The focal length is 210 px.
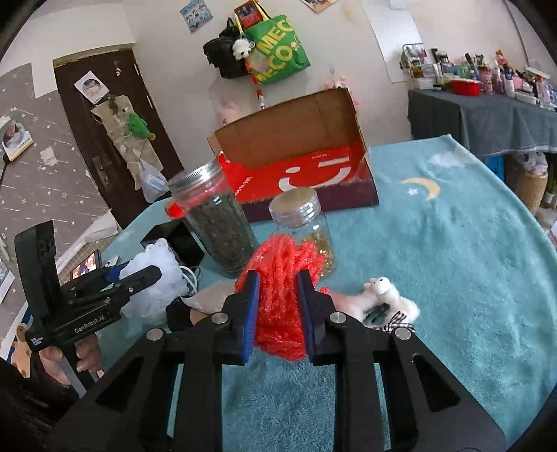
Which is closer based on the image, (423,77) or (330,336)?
(330,336)

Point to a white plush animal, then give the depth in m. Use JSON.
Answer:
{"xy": [379, 296], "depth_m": 0.139}

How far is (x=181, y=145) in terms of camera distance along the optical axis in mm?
1659

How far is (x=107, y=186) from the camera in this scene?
1.105m

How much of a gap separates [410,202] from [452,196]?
62mm

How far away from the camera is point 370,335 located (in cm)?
6.9

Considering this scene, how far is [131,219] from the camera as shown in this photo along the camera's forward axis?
1.265 metres

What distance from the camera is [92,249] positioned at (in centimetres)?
92.5

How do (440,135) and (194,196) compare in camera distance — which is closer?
(194,196)

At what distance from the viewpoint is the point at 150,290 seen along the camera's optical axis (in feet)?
0.593

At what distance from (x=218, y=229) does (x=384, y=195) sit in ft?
0.701

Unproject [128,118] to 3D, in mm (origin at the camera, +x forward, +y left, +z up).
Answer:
(1209, 1127, 790)

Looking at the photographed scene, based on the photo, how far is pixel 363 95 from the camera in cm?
105.2

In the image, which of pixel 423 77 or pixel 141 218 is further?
pixel 423 77

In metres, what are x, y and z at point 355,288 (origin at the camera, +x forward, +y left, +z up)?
(0.169, -0.068, -0.057)

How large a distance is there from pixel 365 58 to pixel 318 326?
4.545 feet

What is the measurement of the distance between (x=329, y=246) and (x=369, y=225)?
7.4 centimetres

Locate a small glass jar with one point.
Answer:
(301, 226)

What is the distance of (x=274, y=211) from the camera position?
0.547 ft
